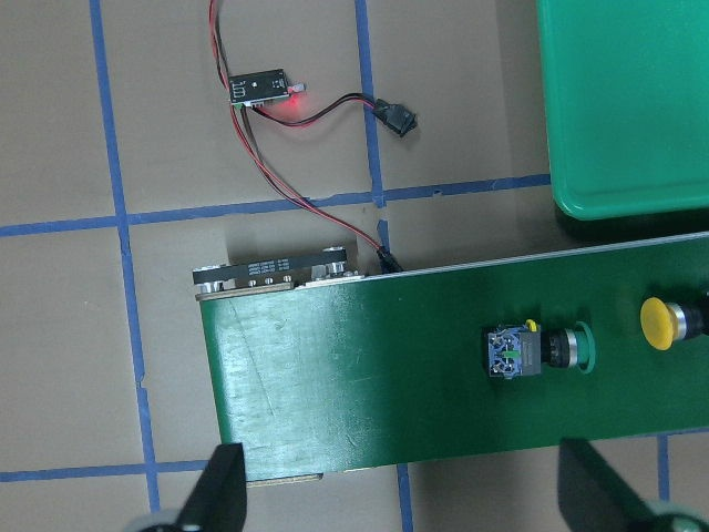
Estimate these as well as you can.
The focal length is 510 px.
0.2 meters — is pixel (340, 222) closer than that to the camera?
no
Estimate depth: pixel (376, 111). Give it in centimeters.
45.2 centimeters
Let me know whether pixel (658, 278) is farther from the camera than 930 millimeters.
no
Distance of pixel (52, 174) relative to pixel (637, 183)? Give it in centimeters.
53.5 centimeters
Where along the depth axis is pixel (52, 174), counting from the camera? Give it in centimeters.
48.0 centimeters
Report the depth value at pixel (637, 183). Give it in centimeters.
45.3 centimeters
